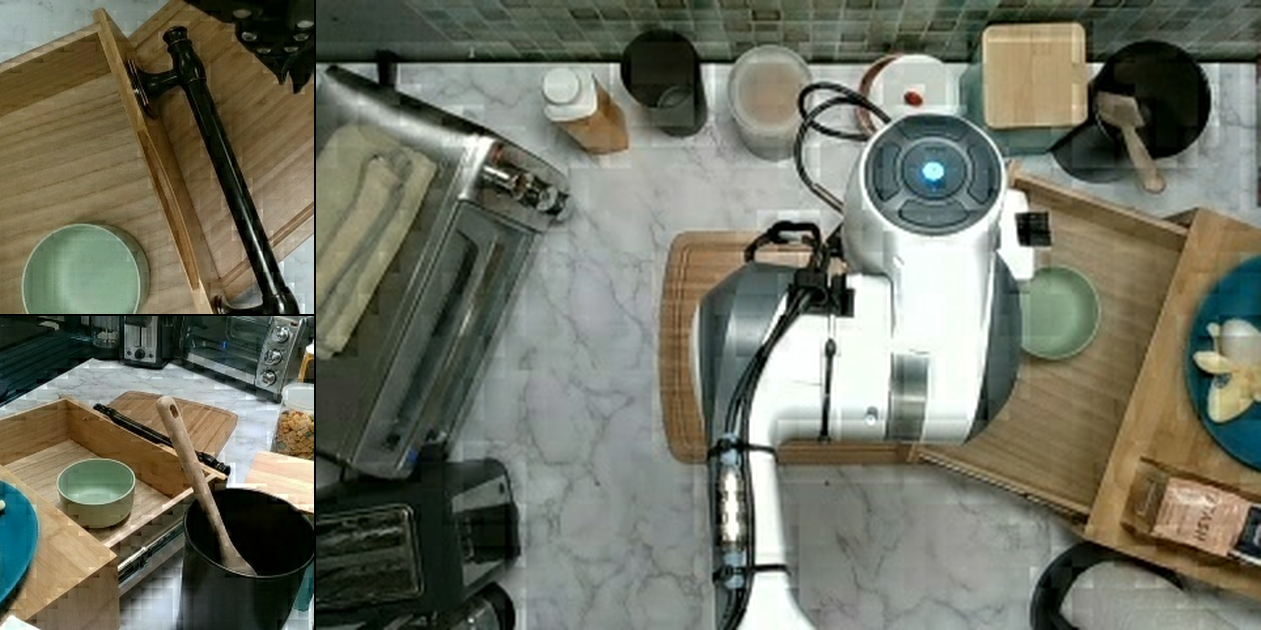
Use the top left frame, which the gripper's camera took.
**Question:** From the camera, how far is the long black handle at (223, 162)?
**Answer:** 35.3cm

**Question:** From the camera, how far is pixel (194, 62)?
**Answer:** 37.4cm

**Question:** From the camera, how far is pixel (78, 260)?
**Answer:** 43.3cm

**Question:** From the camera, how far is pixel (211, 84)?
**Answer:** 43.9cm

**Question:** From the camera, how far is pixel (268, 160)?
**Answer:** 41.6cm

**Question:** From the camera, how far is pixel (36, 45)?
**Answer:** 51.4cm

